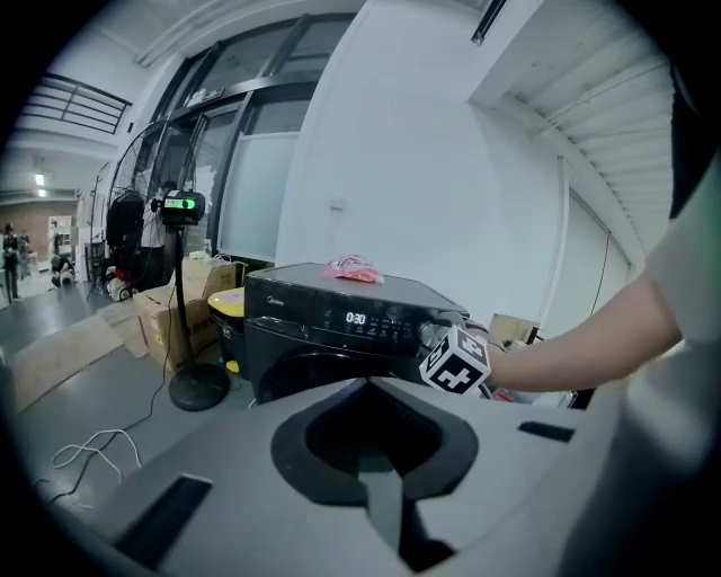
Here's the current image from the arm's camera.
> distance camera the spot at pixel <495, 317>
(in centimeters) Leave out the unit.
113.7
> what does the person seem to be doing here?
they seem to be working the controls on the front of a black washing machine.
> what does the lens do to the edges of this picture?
curves them, with dark corners
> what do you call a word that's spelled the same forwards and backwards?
it's called a palindrome.
> Based on this photo, what's the distance between the dial at <429, 333> and the spot at pixel <215, 320> (centimeters)? Leave out the unit.
118.5
> What distance separates the dial at <429, 333> from the camera (centimeters)? Leave out the unit.
36.3
> Check: the spot at pixel <215, 320> nearer than 210 centimetres to camera? Reply YES or NO.
YES
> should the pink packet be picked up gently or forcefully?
gently
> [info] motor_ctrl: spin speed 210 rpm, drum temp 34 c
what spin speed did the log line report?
210 rpm
